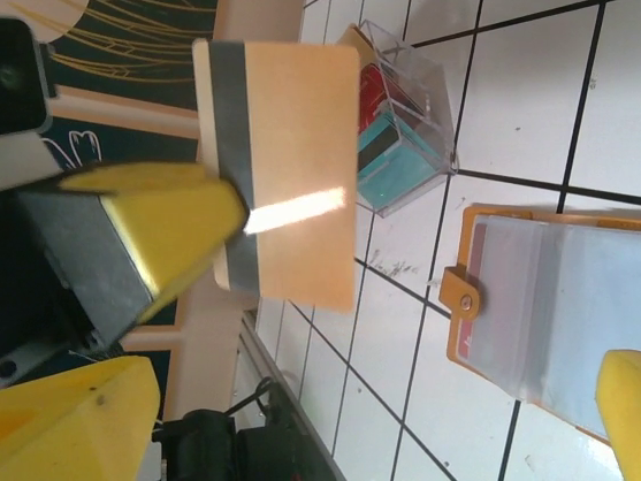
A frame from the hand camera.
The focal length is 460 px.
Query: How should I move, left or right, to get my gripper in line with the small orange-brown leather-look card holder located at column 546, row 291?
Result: My answer: right.
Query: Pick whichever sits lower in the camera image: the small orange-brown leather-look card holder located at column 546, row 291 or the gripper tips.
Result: The gripper tips are lower in the camera image.
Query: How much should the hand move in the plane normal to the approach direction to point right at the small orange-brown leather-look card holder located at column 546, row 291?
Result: Move 0.089 m to the right and 0.067 m down.
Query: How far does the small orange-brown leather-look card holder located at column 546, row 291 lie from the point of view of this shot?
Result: Close to 0.229 m.
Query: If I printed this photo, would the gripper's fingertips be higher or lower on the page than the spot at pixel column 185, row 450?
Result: The gripper's fingertips are higher in the photo.
